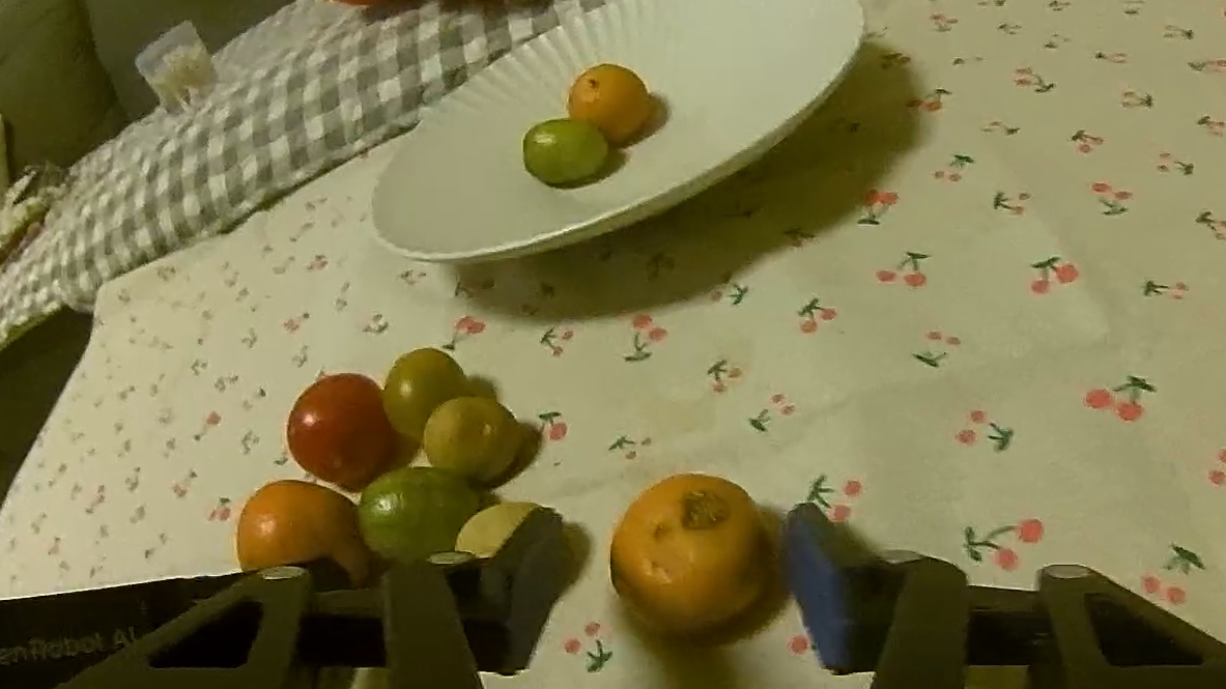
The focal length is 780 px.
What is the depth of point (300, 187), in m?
0.464
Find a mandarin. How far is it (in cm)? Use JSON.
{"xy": [689, 549], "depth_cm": 15.1}
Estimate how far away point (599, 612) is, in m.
0.175
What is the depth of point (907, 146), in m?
0.260
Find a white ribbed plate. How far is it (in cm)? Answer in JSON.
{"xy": [763, 35], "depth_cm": 31.6}
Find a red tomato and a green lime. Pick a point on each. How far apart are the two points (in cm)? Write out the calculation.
Red tomato: pixel (339, 428), depth ≈ 22.8 cm
Green lime: pixel (566, 150), depth ≈ 30.8 cm
Offset in the image plane ≈ 12.2 cm
Depth offset = 30.8 - 22.8 = 8.0 cm
Straight-line distance = sqrt(offset in the image plane^2 + depth offset^2) = sqrt(12.2^2 + 8.0^2) = 14.6 cm
